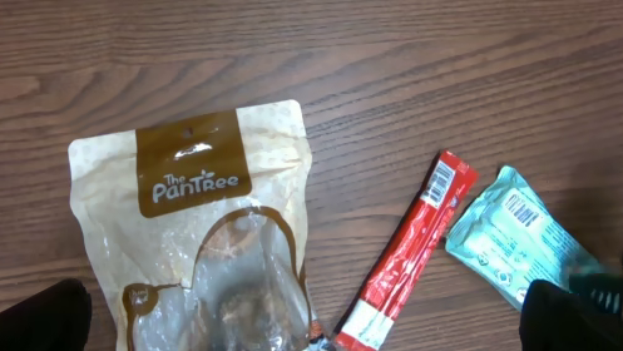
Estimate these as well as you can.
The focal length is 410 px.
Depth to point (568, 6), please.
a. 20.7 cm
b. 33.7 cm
b. 33.7 cm

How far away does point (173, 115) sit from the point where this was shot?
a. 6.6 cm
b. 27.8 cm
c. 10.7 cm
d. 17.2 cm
b. 27.8 cm

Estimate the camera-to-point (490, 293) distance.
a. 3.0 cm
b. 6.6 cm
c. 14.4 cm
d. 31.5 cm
d. 31.5 cm

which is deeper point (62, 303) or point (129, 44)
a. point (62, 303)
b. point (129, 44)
b. point (129, 44)

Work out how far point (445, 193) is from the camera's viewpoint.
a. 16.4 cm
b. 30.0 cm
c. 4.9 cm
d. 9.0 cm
b. 30.0 cm

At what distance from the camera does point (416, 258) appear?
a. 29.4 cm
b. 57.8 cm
a. 29.4 cm

